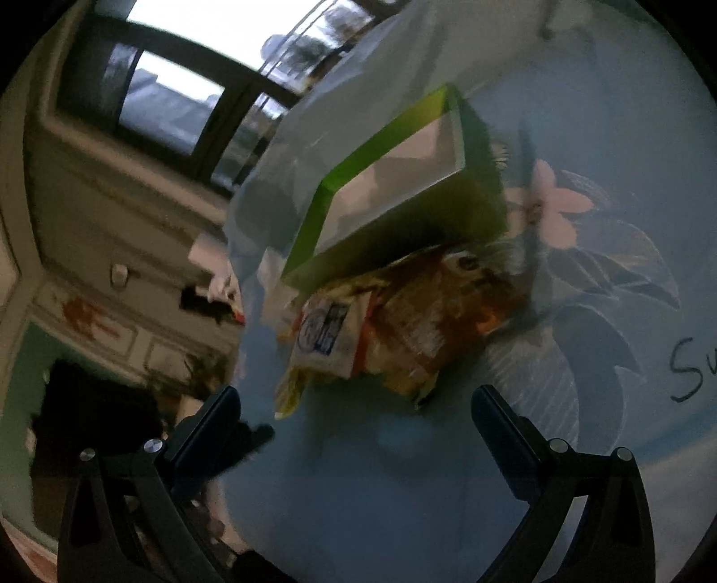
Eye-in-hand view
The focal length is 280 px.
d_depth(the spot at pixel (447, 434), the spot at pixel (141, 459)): 94 millimetres
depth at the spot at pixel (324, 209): 406 millimetres
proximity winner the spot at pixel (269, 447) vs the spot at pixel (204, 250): The spot at pixel (269, 447)
